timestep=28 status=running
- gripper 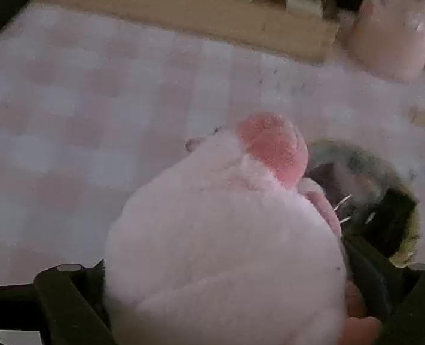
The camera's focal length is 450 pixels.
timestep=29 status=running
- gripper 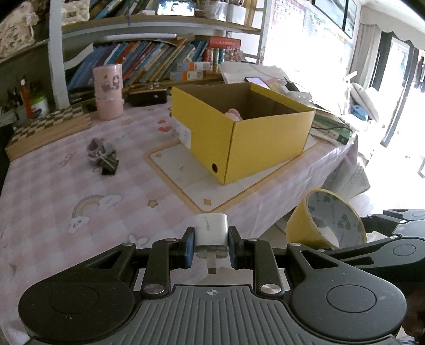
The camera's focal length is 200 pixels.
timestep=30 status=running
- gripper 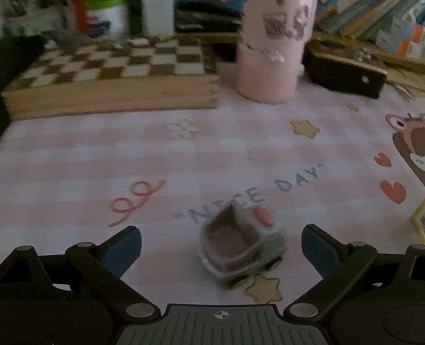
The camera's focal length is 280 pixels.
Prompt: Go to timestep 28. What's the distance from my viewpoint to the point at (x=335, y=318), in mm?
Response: 95

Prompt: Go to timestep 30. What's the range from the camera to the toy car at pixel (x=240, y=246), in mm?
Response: 167

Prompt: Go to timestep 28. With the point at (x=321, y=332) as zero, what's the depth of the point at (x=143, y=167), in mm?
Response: 186

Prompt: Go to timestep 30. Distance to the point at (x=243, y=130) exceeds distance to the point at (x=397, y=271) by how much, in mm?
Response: 238

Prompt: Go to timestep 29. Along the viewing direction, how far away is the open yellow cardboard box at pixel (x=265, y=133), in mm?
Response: 315

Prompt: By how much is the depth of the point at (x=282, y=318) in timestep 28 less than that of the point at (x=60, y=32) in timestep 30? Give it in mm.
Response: 392

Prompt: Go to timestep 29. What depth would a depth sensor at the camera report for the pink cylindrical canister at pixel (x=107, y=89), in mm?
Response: 459

